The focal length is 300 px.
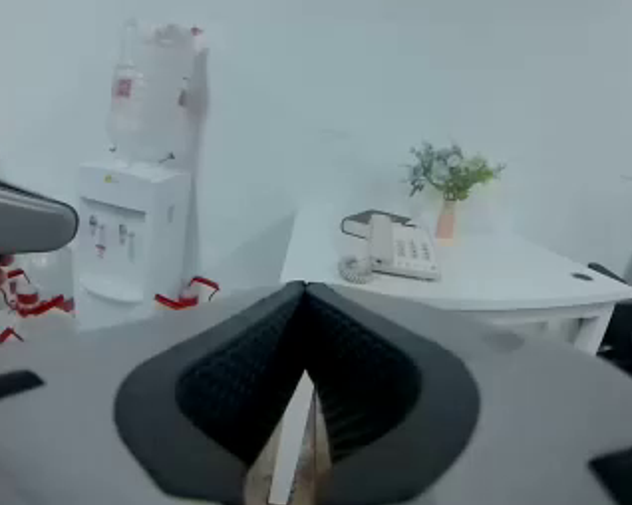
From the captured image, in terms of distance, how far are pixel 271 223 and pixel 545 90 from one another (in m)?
1.280

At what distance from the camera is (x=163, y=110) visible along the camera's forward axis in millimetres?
813

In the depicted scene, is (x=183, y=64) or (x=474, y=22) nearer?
(x=183, y=64)

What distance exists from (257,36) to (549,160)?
4.341 feet

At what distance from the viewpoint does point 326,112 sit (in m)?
0.997

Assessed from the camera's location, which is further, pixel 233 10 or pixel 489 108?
pixel 489 108

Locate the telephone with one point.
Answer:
(394,251)

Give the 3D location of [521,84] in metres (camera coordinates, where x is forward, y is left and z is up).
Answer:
(0.967, -0.871, 0.618)

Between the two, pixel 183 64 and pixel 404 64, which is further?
pixel 404 64

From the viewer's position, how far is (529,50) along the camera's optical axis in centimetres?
91.8

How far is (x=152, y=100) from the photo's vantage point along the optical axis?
2.525ft

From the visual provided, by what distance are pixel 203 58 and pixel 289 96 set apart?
37.1 cm

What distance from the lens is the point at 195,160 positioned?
1.045 metres

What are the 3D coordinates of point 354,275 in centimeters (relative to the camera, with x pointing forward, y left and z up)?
(59.7, -7.4, -4.5)

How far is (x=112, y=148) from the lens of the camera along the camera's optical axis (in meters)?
0.816

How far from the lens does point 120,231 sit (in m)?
0.834

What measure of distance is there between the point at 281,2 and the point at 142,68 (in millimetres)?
586

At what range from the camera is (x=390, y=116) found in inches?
39.58
